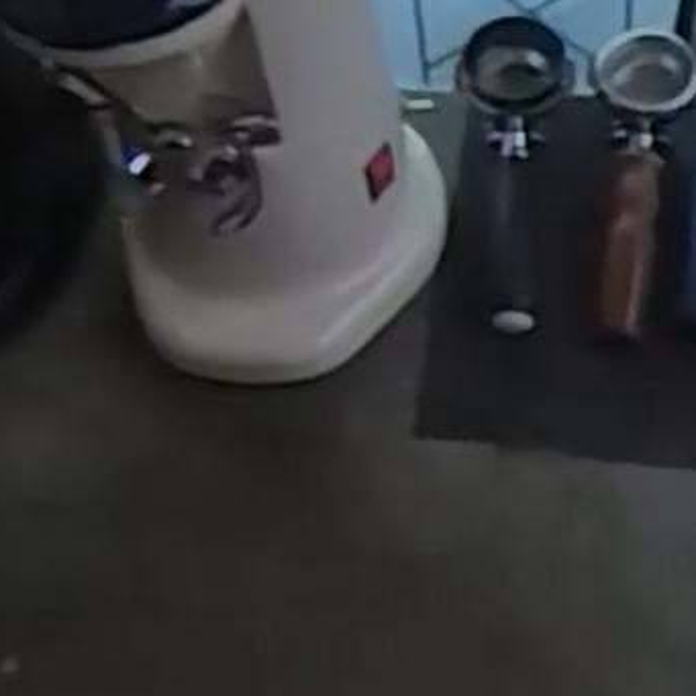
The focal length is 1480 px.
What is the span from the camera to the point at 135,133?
82.3 cm

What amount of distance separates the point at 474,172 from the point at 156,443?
0.28 metres

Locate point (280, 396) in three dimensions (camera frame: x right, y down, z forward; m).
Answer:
(-0.041, 0.030, 0.932)

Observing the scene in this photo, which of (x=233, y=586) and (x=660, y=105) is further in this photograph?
(x=660, y=105)

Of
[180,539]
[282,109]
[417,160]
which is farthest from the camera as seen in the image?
[417,160]

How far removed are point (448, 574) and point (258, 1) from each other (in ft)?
1.11

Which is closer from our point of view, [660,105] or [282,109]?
[282,109]

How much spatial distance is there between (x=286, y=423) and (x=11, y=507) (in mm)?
170

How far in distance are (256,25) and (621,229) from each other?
0.30 meters

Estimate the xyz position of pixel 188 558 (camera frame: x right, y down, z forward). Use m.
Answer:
(-0.093, 0.124, 0.885)

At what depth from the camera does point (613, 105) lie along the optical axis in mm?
988

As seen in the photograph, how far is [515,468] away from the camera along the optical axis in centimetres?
88.8

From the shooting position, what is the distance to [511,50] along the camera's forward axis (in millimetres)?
1007

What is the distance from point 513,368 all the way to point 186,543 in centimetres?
22.4

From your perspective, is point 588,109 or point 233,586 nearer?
point 233,586

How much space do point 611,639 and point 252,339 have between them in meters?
0.28

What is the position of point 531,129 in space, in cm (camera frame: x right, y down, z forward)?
(12.6, -15.0, 100.8)

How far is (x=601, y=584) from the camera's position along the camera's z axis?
840 millimetres

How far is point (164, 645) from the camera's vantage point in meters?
0.85

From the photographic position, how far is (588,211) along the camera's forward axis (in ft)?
3.14

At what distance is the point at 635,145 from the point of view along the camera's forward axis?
996 mm

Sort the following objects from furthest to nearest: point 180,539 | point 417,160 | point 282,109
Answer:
1. point 417,160
2. point 180,539
3. point 282,109

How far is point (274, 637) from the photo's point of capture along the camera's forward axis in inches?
33.46
